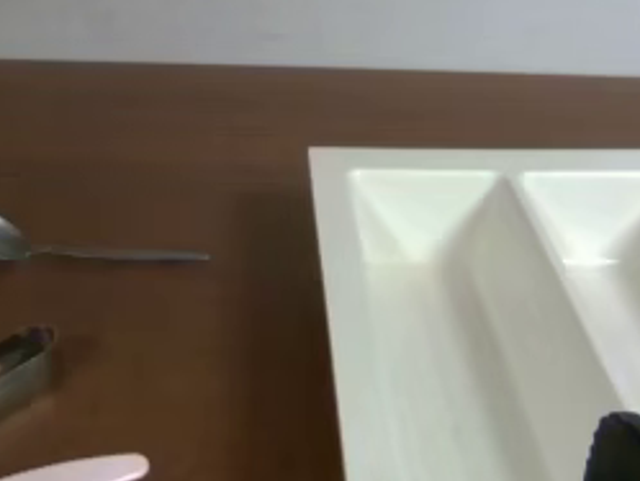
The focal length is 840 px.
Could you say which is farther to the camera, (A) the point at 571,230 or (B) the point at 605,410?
(A) the point at 571,230

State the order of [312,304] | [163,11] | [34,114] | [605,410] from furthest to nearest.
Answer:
[163,11]
[34,114]
[312,304]
[605,410]

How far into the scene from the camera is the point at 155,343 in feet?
1.198

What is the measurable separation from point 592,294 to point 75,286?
24.4 centimetres

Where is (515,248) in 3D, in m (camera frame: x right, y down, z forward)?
(0.085, 0.002, 0.390)

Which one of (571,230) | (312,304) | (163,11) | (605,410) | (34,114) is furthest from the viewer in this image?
(163,11)

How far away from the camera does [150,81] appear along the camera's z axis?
591 mm

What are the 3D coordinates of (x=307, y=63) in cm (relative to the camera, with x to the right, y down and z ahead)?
(-1.1, -13.2, 61.6)

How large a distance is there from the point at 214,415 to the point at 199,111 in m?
0.272

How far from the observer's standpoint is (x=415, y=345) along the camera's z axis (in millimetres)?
385

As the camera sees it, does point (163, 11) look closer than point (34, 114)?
No

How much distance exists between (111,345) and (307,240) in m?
0.122

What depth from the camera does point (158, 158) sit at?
49.9 centimetres

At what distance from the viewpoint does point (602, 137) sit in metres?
0.541

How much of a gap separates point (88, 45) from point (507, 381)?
403 mm

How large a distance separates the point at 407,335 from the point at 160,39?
328mm

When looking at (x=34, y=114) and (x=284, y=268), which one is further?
(x=34, y=114)

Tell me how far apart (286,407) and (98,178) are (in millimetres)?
205

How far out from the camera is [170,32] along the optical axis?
60.2 centimetres

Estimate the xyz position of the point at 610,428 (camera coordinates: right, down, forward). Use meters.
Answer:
(0.031, 0.020, 0.099)

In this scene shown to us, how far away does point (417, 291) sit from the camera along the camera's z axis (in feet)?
1.361

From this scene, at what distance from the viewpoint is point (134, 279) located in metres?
0.402

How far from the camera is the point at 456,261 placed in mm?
425
